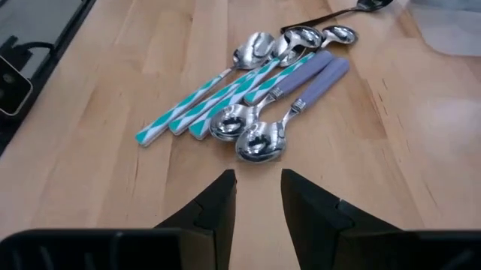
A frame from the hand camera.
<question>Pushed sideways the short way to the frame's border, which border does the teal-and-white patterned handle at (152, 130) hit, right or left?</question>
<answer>left</answer>
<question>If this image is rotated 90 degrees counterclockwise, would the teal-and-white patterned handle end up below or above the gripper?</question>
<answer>below</answer>
